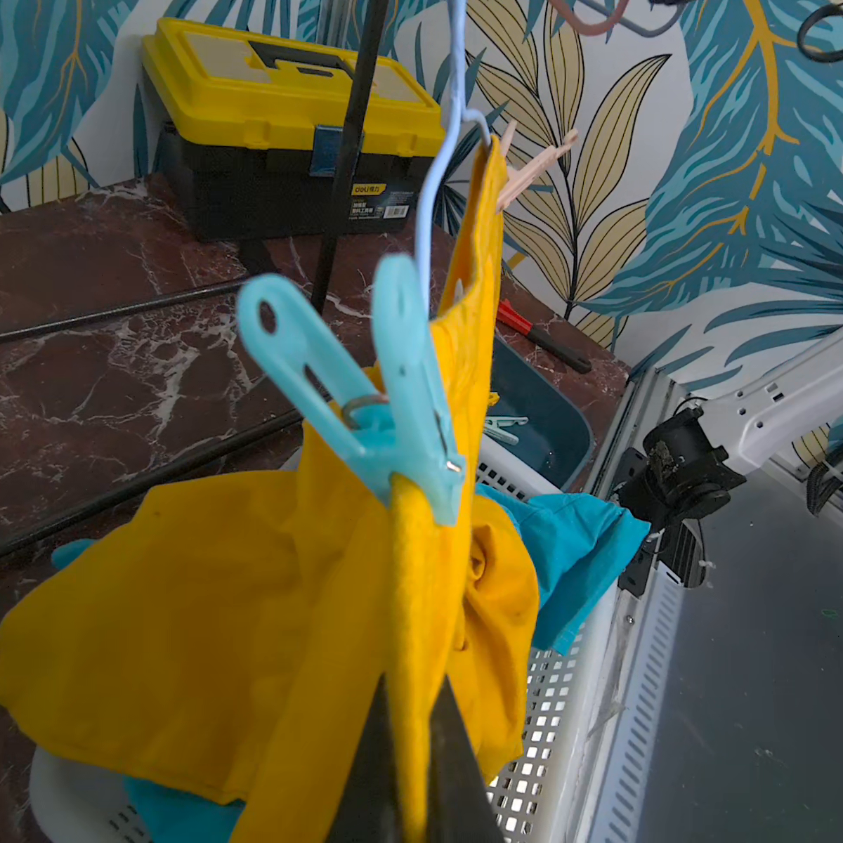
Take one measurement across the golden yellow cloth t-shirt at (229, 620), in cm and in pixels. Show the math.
Actual size ≈ 25.9 cm
Edges: (65, 569), (524, 712)
Size in the image = √((524 - 65)² + (712 - 569)²) = 481 px
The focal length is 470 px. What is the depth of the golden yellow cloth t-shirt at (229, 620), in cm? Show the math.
Depth = focal length × actual size / size in the image = 470 × 25.9 / 481 = 25.3 cm
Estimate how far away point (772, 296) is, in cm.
65.9
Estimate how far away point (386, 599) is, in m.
0.07
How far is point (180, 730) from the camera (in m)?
0.23
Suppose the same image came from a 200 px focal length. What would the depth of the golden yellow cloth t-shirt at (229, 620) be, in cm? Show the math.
Depth = focal length × actual size / size in the image = 200 × 25.9 / 481 = 10.8 cm
